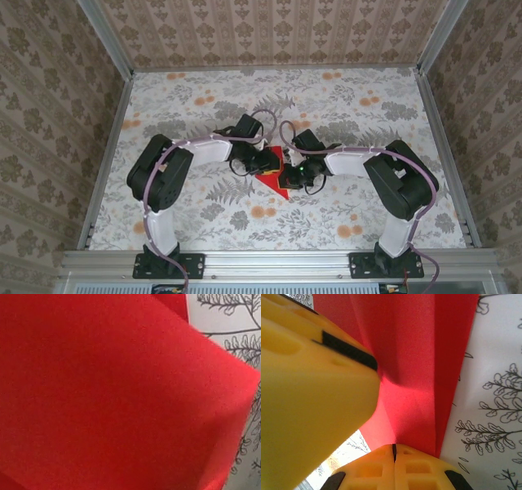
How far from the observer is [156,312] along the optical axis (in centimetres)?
7.5

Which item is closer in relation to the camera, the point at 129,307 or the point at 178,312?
the point at 129,307

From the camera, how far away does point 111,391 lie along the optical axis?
75 millimetres

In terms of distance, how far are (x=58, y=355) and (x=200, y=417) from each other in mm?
34

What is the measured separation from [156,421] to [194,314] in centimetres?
3.4

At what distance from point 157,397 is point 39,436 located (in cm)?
2.3

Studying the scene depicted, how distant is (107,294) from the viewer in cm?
6.9

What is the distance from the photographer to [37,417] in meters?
0.072

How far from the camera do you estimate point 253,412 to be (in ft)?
0.432

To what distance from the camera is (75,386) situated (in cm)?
7.2

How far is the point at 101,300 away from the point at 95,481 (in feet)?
0.117

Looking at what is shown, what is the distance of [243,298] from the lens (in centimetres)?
10.9

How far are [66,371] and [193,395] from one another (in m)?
0.027

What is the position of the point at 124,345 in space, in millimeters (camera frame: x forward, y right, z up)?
(73, -1, 9)

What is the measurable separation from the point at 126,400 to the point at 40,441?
1.7 centimetres

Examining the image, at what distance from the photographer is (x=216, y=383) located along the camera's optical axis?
0.086m

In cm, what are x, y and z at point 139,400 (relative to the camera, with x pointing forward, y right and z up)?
(7.8, 0.2, -0.2)

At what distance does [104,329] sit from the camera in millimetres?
70

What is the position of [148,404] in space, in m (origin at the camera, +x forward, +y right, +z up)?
(0.080, 0.004, -0.002)
